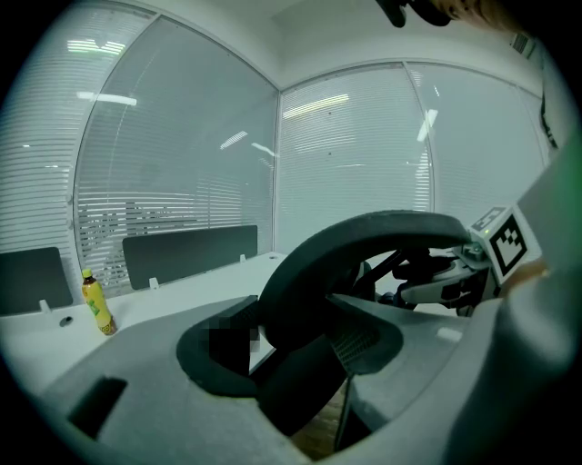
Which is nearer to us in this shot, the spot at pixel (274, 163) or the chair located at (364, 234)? chair located at (364, 234)
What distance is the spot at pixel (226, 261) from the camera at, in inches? 31.3
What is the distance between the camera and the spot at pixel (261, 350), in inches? 11.6
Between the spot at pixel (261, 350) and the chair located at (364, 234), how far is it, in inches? 16.1
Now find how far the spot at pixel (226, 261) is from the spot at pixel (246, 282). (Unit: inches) 9.7
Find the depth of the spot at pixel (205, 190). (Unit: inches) 26.4
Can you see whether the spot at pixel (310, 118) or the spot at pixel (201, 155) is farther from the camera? spot at pixel (310, 118)
